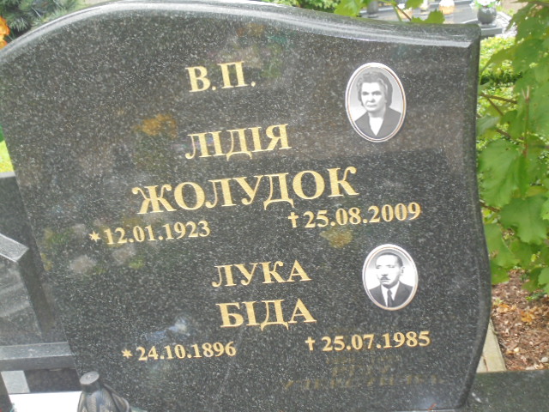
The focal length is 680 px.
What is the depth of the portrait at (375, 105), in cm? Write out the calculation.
Edge pixels: (376, 70), (376, 139)
Actual span ~ 10.1 cm
Span in pixels = 139 - 70 = 69 px
Depth = focal length * actual span / span in pixels = 680 * 10.1 / 69 = 99.5 cm
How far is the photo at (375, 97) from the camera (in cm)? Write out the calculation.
Edge pixels: (376, 62), (376, 142)
Actual span ~ 11.8 cm
Span in pixels = 142 - 62 = 80 px
Depth = focal length * actual span / span in pixels = 680 * 11.8 / 80 = 100.3 cm
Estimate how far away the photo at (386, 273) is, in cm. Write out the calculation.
Edge pixels: (390, 244), (390, 310)
Actual span ~ 10.7 cm
Span in pixels = 310 - 244 = 66 px
Depth = focal length * actual span / span in pixels = 680 * 10.7 / 66 = 110.2 cm
